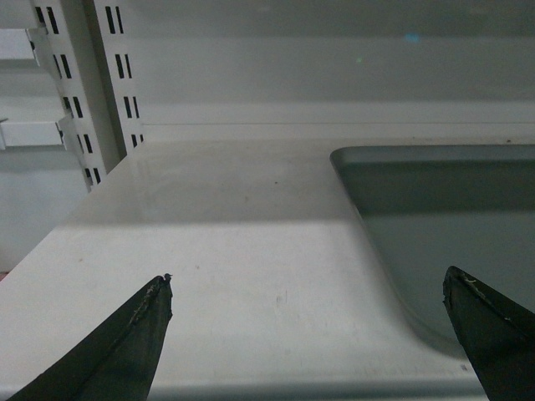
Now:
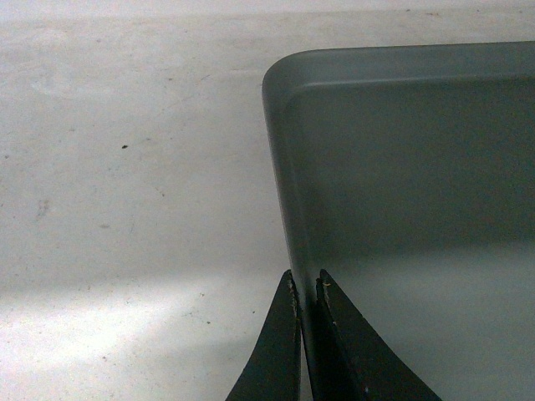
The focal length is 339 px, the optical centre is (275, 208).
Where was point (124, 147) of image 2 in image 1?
[276, 182]
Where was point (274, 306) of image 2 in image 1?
on the gripper
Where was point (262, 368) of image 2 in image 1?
on the gripper
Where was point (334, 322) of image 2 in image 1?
on the gripper
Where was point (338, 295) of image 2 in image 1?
on the gripper
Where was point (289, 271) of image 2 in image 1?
on the gripper
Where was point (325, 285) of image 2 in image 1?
on the gripper
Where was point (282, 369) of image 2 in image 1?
on the gripper
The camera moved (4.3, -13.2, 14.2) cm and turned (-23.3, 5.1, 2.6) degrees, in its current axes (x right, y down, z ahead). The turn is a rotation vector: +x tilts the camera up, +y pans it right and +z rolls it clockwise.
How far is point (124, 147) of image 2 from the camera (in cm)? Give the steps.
Same point in image 1: (276, 182)
Lens distortion: small
Corrected for the turn = (276, 182) rotated by (23.3, -5.1, -2.6) degrees = (239, 30)
Disparity in y = 30 − 147 = -117 px
Pixels from centre = 30 − 208 = -178 px
Depth = (focal length × move down − pixels from centre × move ahead) ÷ disparity = (339 × (-13.2) − (-178) × 14.2) ÷ (-117) = (-4474.8 − (-2527.6)) ÷ (-117) = -1947.2 ÷ (-117) = 16.6 cm
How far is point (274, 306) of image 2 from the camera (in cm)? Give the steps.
Same point in image 1: it moves with the camera, so can't triangulate
Depth ≈ 8.1 cm
